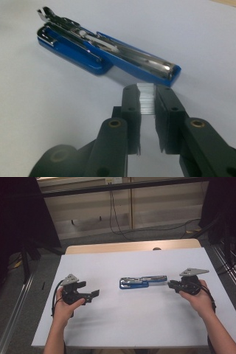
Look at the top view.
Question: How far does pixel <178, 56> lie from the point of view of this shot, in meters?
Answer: 0.202 m

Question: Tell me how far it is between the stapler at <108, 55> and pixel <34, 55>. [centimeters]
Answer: 12.5 cm

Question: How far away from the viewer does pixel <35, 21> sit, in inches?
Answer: 11.5 in

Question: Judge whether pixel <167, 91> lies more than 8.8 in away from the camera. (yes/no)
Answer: no

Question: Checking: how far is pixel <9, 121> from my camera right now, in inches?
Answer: 7.0 in

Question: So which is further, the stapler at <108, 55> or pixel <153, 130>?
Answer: the stapler at <108, 55>

